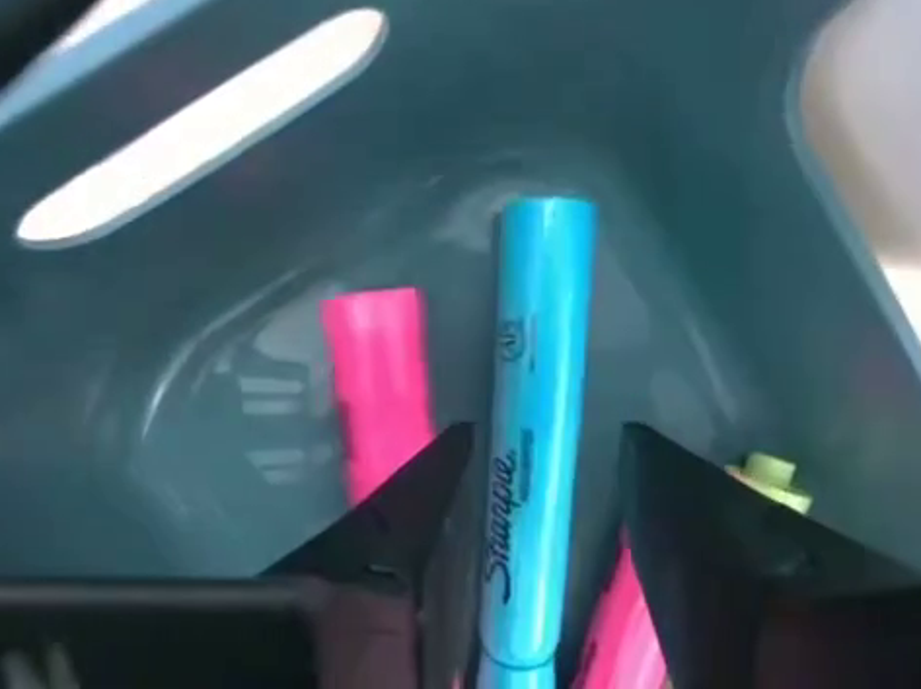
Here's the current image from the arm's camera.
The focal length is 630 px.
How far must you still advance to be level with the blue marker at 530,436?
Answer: About 18 mm
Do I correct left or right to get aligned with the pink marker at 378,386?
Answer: Left
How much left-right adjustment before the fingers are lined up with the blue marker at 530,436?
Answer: 3 mm to the left
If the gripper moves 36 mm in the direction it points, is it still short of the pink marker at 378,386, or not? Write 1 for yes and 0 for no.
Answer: 0
